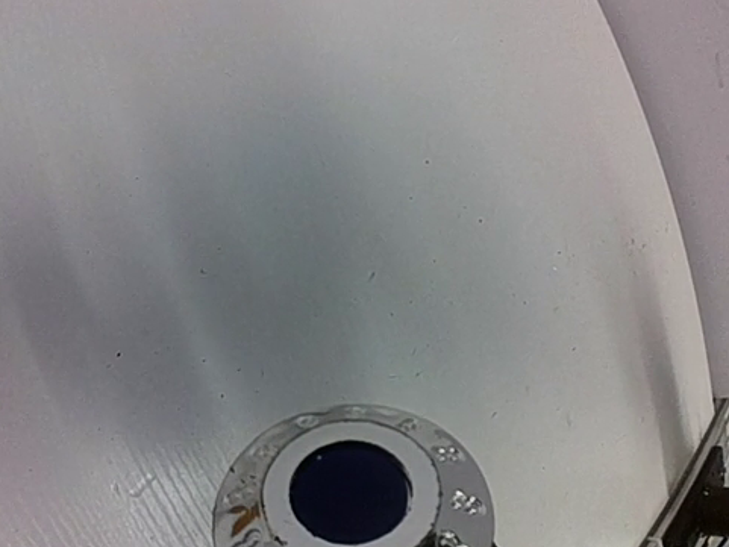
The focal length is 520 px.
### How far back from the lens is the surface at 173,447 (inches)? A rough figure will do.
8

### Which one is deeper in the image, the surface at 513,225 or the surface at 197,267?
surface at 513,225

### How far from the camera would you say the surface at 425,176 is (inches)? A rough figure will do.
13

### In this image, which is closer: the surface at 366,281 or the surface at 55,162?
surface at 55,162

### Less than 4 inches from the camera: is that where the surface at 208,382 is? Return a boolean.
false

### Calculate the distance from the surface at 173,447 to the surface at 197,267. Measure in inches. A rough figure will do.
3

